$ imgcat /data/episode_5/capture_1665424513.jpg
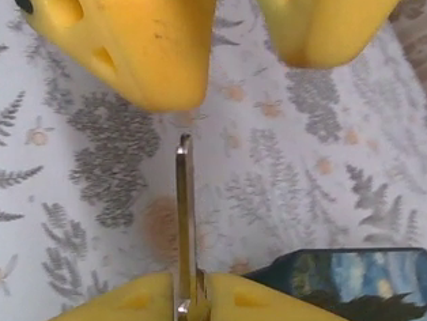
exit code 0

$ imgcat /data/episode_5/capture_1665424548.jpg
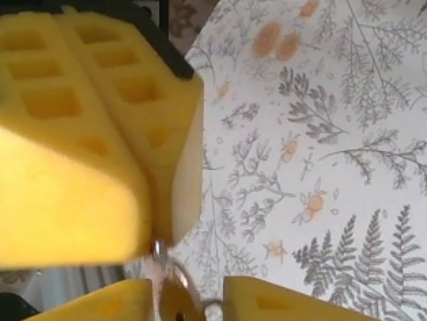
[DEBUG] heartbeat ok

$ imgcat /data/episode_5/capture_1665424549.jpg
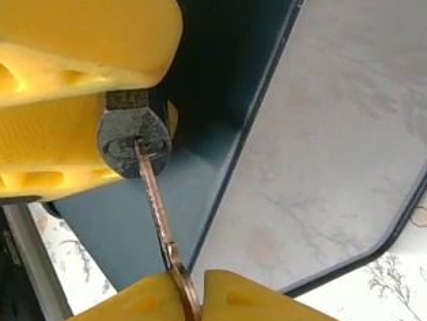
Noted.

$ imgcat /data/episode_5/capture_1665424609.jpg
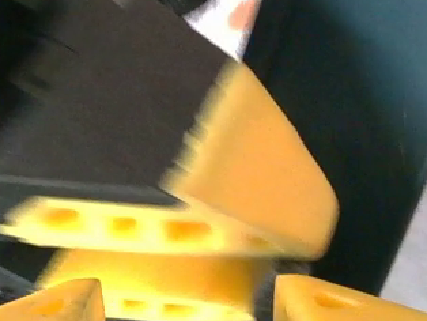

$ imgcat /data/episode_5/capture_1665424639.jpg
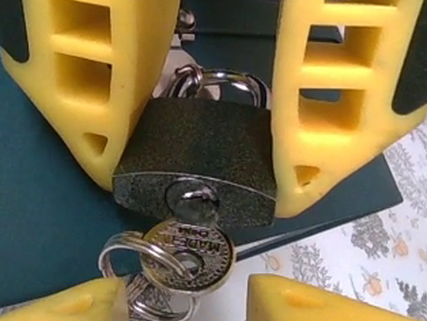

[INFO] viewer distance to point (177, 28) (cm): 15.0
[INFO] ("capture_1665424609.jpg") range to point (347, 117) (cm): 14.5
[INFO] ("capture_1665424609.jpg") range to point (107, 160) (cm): 9.6
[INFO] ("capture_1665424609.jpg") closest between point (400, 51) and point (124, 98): point (124, 98)
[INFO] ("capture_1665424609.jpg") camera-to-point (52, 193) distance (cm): 9.5
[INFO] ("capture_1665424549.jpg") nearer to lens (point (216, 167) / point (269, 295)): point (269, 295)
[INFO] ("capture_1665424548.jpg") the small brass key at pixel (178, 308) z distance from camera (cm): 9.3
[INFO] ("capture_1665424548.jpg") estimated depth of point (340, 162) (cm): 36.7
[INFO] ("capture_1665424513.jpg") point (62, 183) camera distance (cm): 27.5
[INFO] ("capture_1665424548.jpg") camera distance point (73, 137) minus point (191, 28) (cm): -60.9
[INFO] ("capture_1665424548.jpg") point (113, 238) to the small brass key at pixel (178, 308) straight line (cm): 1.6
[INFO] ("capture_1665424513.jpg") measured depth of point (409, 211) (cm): 47.8
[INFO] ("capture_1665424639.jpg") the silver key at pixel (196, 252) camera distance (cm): 9.8
